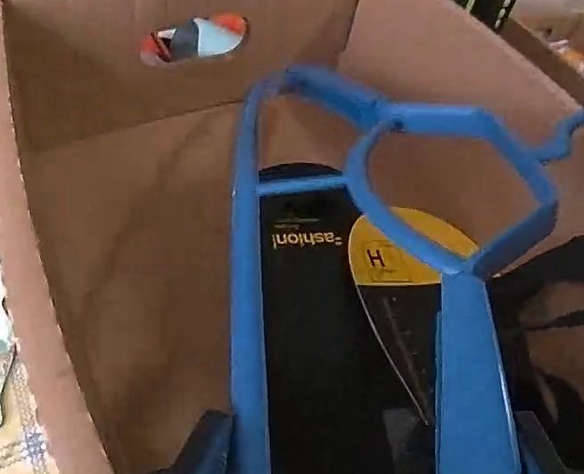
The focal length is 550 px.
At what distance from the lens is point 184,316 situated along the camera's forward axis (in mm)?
254

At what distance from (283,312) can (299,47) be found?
7.51 inches

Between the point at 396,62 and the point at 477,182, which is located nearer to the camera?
the point at 477,182

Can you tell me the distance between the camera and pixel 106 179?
0.998ft

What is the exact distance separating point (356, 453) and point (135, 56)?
24.3cm

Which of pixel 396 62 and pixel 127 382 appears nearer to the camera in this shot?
pixel 127 382

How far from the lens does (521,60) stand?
24.9 cm

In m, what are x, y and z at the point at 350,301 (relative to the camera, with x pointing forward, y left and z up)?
(0.261, -0.028, -0.031)

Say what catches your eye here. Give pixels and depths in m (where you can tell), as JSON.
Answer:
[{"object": "open cardboard box", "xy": [78, 172], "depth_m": 0.304}, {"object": "blue plastic hanger", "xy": [465, 421]}]

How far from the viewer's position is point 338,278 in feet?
0.881

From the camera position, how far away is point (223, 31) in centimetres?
31.9

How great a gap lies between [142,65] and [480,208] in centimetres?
21.3

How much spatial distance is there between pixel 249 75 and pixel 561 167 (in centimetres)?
20.7

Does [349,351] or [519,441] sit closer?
[519,441]

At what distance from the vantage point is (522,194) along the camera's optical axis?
0.879 ft

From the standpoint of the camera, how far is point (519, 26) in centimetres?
76.9

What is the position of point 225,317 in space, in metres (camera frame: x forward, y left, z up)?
(0.257, 0.032, -0.037)

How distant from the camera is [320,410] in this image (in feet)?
0.732
